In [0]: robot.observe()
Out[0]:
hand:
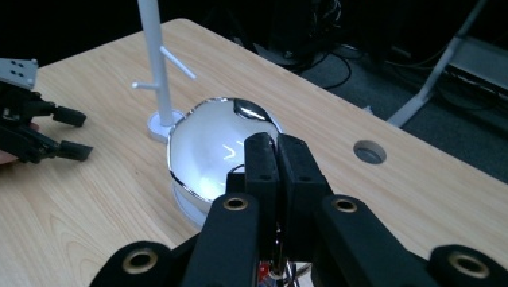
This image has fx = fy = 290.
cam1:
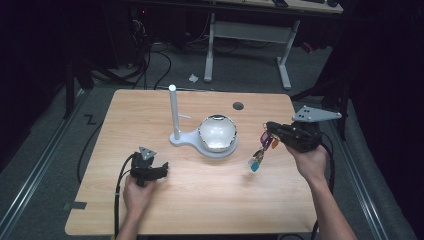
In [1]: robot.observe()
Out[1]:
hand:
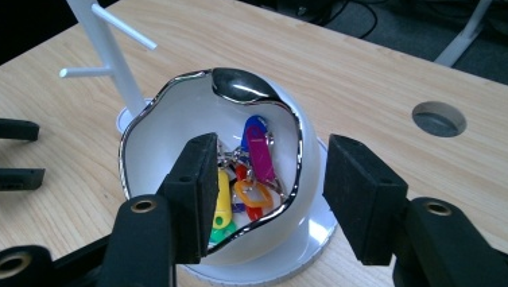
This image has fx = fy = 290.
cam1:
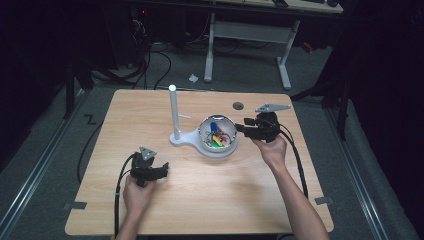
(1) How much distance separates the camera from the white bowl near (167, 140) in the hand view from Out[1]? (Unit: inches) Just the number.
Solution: 9.5
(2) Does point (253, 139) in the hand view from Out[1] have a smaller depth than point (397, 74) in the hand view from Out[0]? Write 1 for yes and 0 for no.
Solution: 1
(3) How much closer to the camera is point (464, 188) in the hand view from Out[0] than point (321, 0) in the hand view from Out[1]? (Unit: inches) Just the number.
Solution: 43.1
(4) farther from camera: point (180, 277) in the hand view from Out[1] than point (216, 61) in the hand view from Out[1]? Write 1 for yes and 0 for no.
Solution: 0
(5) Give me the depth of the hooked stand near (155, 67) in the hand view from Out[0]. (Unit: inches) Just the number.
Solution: 14.4
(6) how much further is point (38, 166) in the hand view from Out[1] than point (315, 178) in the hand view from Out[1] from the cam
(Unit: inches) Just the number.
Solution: 5.2
